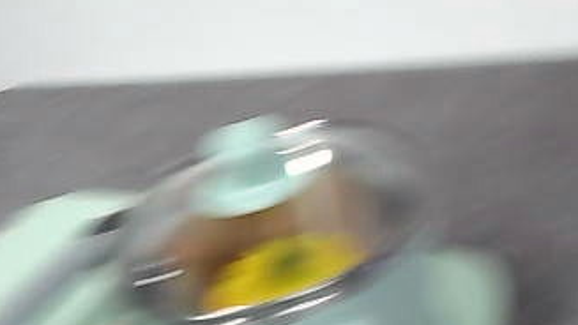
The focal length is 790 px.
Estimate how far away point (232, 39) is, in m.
0.894
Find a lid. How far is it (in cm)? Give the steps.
Position in the image: (285, 214)
Endpoints: (126, 266), (418, 169)
Apparent size = sqrt((418 - 126)^2 + (266 - 169)^2) = 308 px
Real size ≈ 14.7 cm
Distance = focal length * real size / apparent size = 790 * 14.7 / 308 = 37.7 cm
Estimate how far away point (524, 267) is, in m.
0.526
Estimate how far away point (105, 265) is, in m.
0.441
